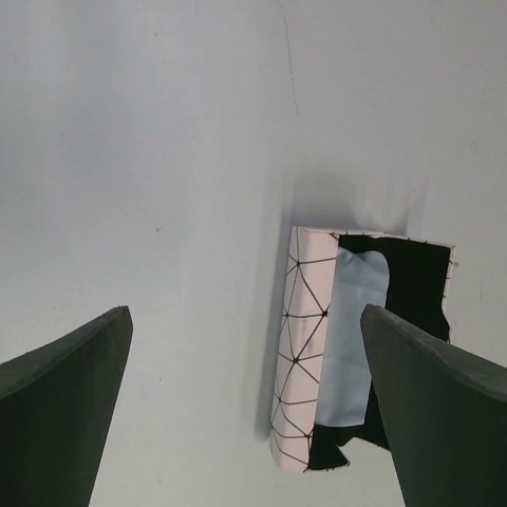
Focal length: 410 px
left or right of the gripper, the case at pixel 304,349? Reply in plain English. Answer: Easy: right.
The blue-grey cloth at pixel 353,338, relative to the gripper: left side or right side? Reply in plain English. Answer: Going by the photo, right.
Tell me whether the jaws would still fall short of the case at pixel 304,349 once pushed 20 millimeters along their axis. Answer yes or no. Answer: yes
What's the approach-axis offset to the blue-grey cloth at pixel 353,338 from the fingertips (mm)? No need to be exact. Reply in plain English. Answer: 55 millimeters more.
